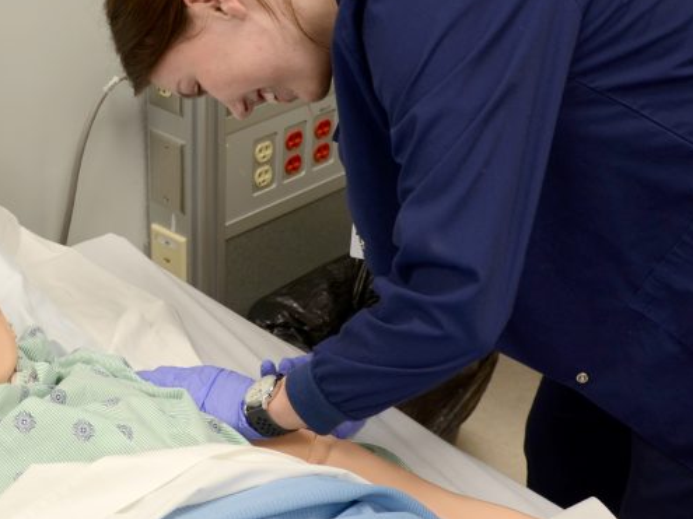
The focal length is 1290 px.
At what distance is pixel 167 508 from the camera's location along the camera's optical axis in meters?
1.32

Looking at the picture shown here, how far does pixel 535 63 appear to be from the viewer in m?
1.28

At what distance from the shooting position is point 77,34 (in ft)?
7.84

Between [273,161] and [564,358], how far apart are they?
45.1 inches

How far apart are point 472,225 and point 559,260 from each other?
0.32m

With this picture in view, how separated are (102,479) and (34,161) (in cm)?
117

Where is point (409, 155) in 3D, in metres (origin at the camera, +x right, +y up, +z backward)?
(0.06, 0.10, -1.30)

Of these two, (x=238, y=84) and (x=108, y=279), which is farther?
(x=108, y=279)

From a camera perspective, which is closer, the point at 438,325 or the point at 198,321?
the point at 438,325

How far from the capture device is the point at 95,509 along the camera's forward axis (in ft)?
4.34

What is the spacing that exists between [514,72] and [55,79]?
1338 millimetres

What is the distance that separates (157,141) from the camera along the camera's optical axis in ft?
8.31

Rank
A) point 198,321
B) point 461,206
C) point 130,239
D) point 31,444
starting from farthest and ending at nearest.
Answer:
point 130,239 > point 198,321 > point 31,444 > point 461,206

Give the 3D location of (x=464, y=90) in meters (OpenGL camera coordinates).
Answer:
(0.11, 0.16, -1.25)

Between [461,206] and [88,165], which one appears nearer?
[461,206]

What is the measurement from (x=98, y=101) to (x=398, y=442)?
906 millimetres

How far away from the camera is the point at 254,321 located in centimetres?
257

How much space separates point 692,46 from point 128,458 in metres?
0.76

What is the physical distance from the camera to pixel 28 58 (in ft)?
7.61

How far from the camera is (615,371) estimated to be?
1.62m

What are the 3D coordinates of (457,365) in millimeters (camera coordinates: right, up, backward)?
(117, -113, -1385)

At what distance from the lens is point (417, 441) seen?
195 cm

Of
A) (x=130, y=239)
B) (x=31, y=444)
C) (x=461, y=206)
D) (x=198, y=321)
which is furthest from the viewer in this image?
(x=130, y=239)
